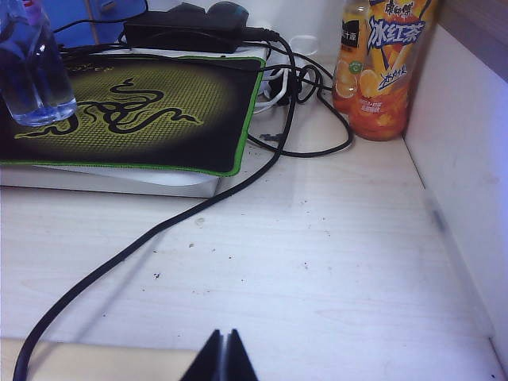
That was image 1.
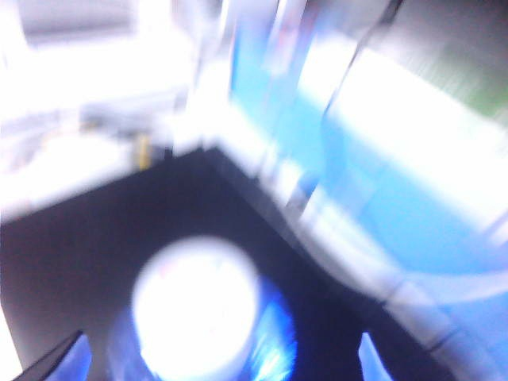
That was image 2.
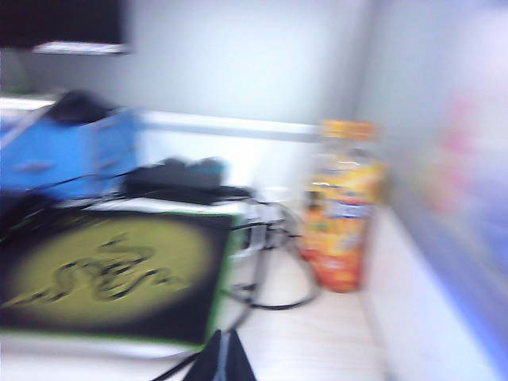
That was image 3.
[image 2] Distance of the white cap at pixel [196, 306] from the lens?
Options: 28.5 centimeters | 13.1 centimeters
28.5 centimeters
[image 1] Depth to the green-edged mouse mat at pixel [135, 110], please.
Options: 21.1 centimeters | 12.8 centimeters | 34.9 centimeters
34.9 centimeters
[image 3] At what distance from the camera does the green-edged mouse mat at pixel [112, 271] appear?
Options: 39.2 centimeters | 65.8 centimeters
39.2 centimeters
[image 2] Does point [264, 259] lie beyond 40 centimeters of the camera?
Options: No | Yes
No
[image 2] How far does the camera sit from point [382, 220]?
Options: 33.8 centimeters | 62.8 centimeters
33.8 centimeters
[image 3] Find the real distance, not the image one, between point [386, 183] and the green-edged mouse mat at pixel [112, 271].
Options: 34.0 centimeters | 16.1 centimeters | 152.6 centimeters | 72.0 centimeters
34.0 centimeters
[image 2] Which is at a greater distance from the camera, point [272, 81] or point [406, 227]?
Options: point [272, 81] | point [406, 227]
point [272, 81]
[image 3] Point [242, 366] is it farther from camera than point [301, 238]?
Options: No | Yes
No
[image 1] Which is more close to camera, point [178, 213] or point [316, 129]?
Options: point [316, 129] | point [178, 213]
point [178, 213]
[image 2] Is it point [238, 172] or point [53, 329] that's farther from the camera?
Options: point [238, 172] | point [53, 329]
point [238, 172]
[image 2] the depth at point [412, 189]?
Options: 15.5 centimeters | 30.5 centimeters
30.5 centimeters
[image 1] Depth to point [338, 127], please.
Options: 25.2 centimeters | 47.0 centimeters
47.0 centimeters
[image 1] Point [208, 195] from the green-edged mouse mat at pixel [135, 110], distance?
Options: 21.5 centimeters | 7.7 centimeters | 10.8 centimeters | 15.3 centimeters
10.8 centimeters
